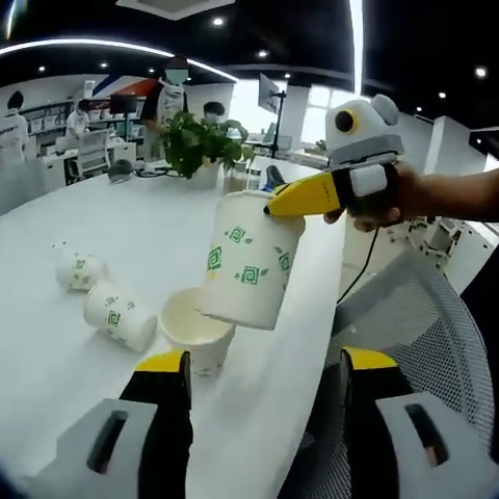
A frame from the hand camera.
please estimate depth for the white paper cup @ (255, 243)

5.4 inches

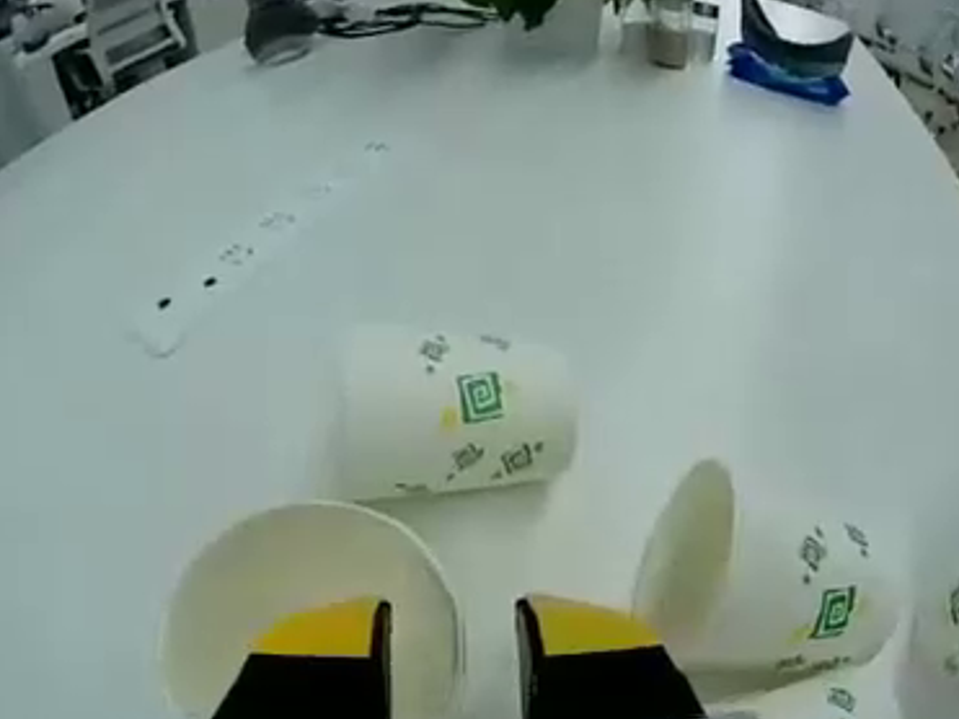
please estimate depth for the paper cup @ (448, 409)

7.1 inches

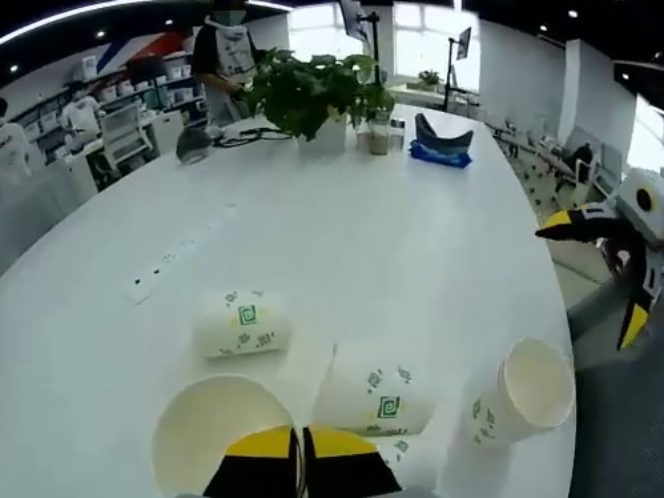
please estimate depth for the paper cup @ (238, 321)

9.4 inches

